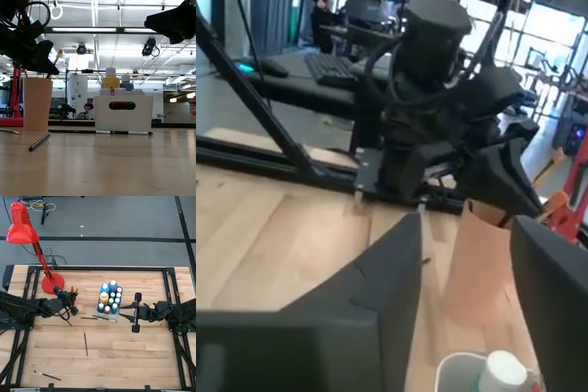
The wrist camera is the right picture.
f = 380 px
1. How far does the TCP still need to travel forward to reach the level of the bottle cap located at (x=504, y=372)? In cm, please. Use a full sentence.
In the pointing direction, the distance still to close between the jaws and the bottle cap located at (x=504, y=372) is 8.6 centimetres.
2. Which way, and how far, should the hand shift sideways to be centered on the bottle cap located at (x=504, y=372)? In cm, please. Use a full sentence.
Measured left/right from the fingertips, the bottle cap located at (x=504, y=372) sits 3.2 centimetres right.
